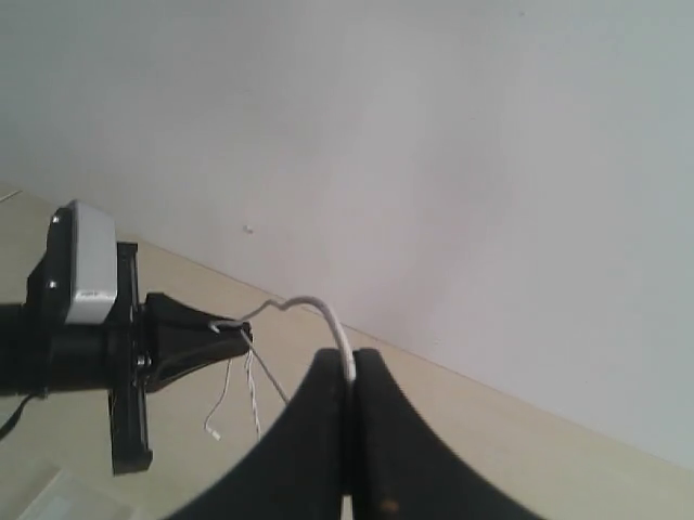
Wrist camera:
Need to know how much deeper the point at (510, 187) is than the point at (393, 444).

21.6 inches

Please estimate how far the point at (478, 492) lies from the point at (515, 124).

22.3 inches

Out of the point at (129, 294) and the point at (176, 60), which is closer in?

The point at (129, 294)

